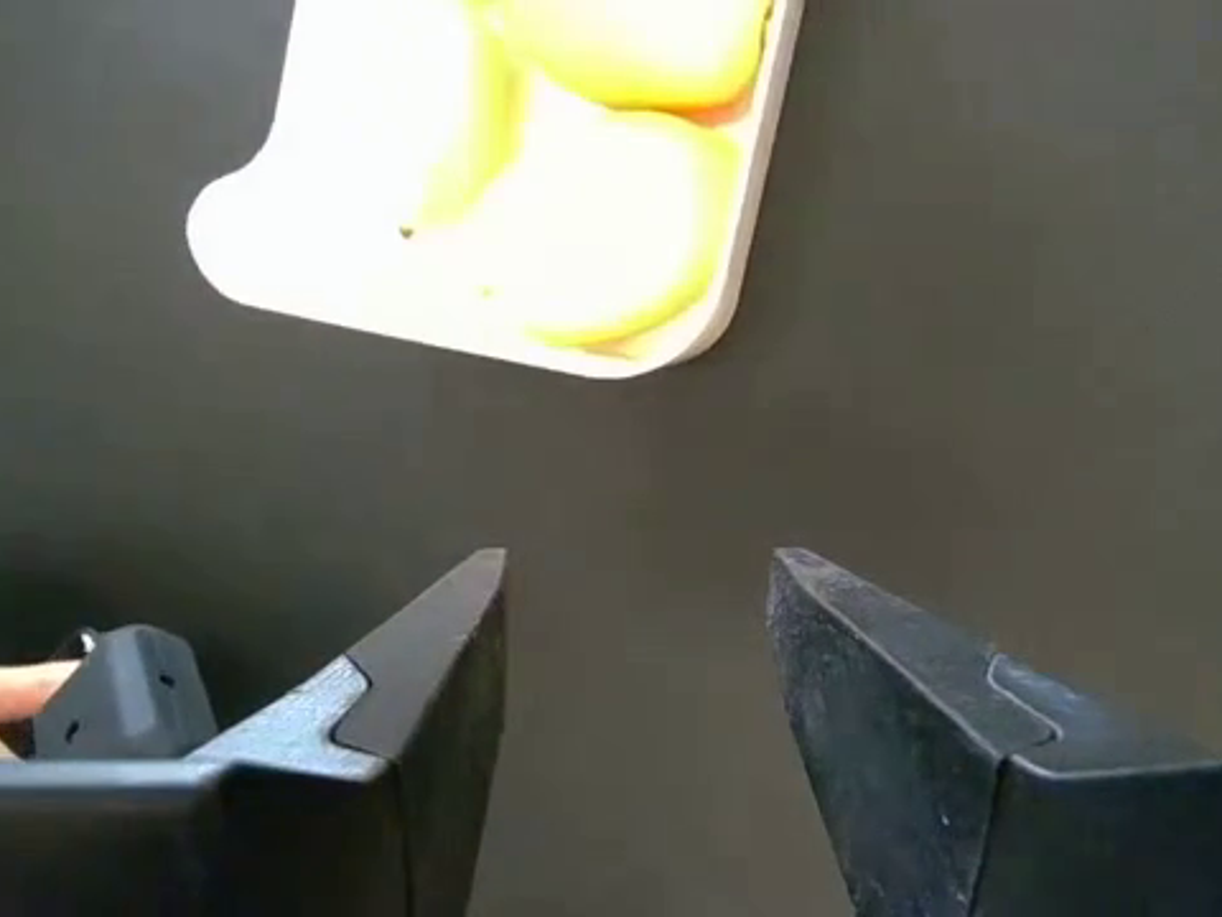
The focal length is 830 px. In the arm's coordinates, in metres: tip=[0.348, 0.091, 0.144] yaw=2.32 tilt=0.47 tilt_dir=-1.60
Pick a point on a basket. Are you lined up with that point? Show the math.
Basket: at (258, 243)
Spot straight below the gripper: (785, 505)
Offset right in the image ≈ -0.128 m
Offset up in the image ≈ 0.071 m
Image right, in the arm's axes = (cos(yaw), sin(yaw)) = (cos(2.32), sin(2.32)) = (-0.681, 0.732)
Image up, in the arm's axes = (-sin(yaw), cos(yaw)) = (-0.732, -0.681)
Move = offset right · image right + offset up · image up = -0.128 · (-0.681, 0.732) + 0.071 · (-0.732, -0.681) = (0.035, -0.142) m
Goal = tip + move = (0.348, 0.091) + (0.035, -0.142) = (0.383, -0.051) m
Length of the move = √(0.035² + (-0.142)²) = 0.146 m
Lined up (within 0.02 m)? 0.146 ≥ 0.02, so no
